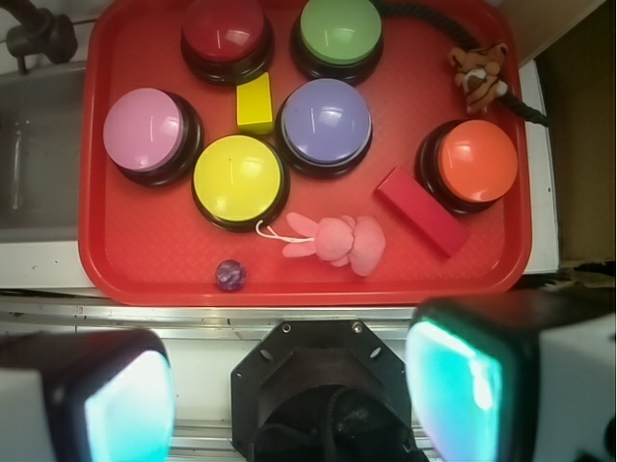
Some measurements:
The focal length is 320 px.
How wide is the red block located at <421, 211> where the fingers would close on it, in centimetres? 2.9 cm
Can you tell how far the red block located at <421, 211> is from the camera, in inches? 10.8 in
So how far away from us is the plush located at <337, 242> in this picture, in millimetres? 249 mm
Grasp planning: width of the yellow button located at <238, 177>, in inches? 3.1 in
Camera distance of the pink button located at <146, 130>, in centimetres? 24.8 cm
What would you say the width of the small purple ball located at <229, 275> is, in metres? 0.025 m
